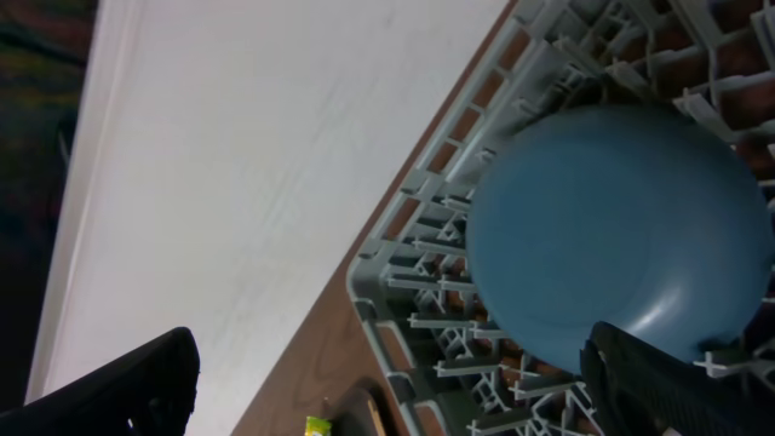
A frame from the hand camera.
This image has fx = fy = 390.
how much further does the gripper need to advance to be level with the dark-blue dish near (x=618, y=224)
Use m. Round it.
0.14
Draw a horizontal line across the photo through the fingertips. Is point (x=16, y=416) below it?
yes
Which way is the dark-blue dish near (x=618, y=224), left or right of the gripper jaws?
right
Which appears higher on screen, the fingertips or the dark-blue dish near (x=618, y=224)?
the dark-blue dish near (x=618, y=224)
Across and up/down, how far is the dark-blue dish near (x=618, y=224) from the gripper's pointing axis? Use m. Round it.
right: 0.14; down: 0.03
